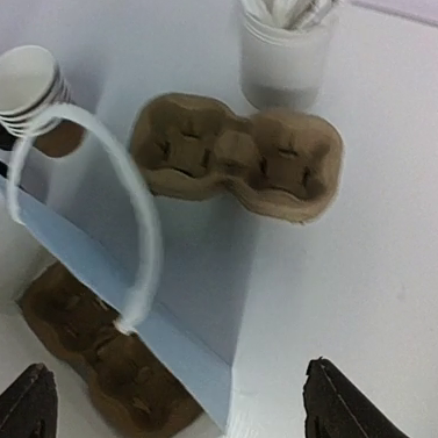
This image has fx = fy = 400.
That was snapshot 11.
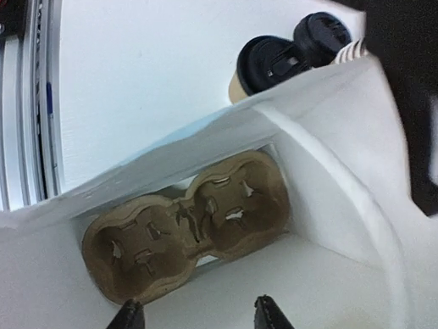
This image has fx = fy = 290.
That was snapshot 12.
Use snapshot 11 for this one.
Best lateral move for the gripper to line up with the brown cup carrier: left.
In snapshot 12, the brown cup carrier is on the left.
